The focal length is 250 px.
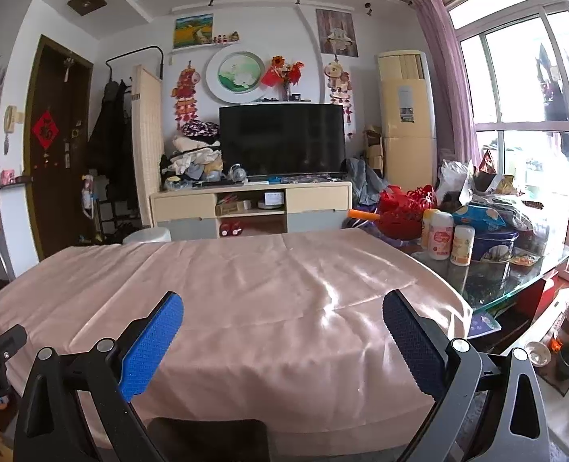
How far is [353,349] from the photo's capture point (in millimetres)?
263

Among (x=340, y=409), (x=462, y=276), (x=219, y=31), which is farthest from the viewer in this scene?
(x=219, y=31)

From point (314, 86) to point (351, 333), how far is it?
2.29 m

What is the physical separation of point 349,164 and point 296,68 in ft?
3.24

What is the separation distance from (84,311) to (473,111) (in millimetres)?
2474

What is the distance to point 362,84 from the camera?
80.58 inches

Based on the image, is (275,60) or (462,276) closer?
(462,276)

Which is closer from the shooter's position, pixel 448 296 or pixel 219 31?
pixel 448 296

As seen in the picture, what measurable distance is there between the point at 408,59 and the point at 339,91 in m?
0.75

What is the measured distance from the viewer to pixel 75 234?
1.85 m

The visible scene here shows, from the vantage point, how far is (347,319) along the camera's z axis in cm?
31.9

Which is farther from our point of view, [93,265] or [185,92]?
[185,92]

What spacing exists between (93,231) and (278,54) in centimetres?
248.6

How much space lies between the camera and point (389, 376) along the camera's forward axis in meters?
0.27

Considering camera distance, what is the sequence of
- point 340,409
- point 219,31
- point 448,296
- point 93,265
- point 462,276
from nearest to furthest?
point 340,409 < point 448,296 < point 462,276 < point 93,265 < point 219,31

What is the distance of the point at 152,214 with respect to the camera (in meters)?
1.63

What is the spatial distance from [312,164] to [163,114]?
1474mm

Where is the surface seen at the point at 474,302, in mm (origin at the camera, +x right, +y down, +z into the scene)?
(339, 129, 335)

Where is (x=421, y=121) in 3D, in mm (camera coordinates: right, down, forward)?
(1123, -884, 1665)

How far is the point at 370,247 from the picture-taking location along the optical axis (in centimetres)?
57.4

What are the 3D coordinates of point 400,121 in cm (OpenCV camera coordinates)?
(97.4, -91.4, 177.1)

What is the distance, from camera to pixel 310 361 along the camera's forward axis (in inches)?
10.03

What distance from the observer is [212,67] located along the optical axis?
1.88 meters
